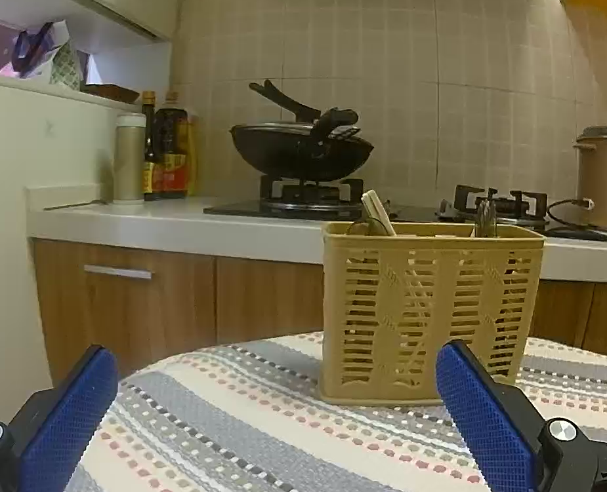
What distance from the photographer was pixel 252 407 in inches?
12.62

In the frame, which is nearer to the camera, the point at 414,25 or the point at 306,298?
the point at 306,298

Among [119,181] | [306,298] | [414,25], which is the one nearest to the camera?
[306,298]

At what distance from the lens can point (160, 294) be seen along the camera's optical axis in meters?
0.63

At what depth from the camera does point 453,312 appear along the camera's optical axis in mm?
305

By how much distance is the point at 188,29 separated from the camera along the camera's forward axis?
3.684 feet

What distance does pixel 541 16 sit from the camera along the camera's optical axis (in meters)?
0.94

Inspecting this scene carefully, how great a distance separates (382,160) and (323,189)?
32.6cm

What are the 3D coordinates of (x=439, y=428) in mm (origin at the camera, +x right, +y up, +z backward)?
(110, -145, -286)

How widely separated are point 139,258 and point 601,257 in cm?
73.5

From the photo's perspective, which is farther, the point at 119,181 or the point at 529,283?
the point at 119,181

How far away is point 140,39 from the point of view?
1.07 metres

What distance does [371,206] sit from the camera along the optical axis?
0.960 ft

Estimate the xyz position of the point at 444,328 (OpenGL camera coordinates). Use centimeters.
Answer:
(11.4, -6.7, -30.8)

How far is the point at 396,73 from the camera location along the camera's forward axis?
3.462ft

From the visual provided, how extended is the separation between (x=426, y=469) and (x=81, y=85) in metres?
1.14

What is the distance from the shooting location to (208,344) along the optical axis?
25.07 inches

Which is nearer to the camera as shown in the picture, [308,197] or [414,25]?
[308,197]

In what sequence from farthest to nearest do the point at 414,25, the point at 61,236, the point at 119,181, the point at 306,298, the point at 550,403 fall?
the point at 414,25
the point at 119,181
the point at 61,236
the point at 306,298
the point at 550,403

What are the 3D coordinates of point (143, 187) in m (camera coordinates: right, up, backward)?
(-0.361, 0.133, -0.858)

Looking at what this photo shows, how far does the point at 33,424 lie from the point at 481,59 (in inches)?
49.02

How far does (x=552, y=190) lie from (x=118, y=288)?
115.4 cm

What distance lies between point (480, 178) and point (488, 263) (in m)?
0.87
